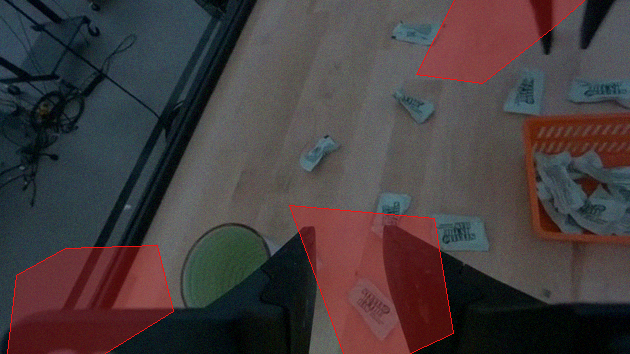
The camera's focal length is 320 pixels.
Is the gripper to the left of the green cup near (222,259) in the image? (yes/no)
no

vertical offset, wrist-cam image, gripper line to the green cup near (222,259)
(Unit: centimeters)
Moving 10.3 cm down aligns it.

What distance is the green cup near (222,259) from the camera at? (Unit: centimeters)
That's 27.4 cm.

